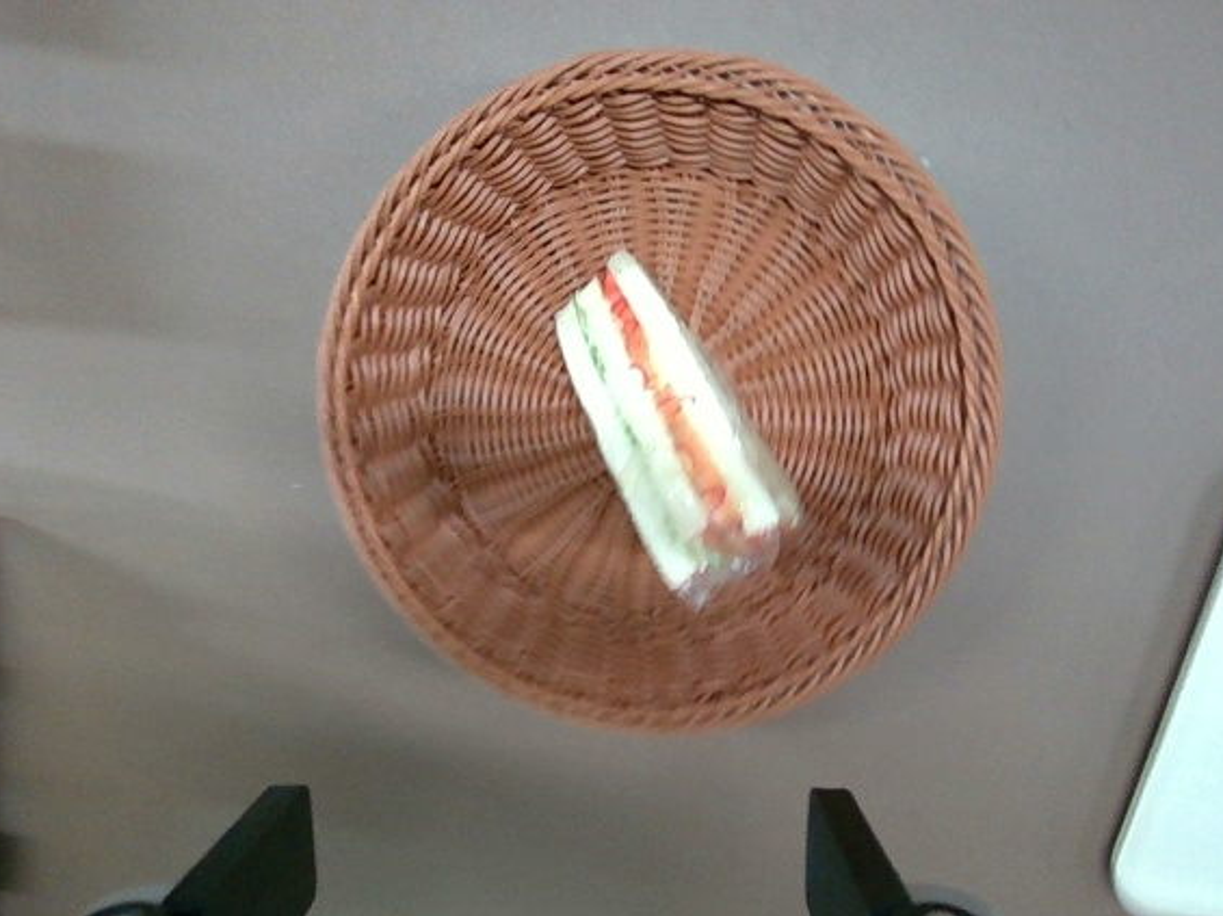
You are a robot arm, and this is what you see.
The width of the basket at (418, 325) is 289 millimetres.
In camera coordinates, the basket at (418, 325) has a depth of 386 millimetres.
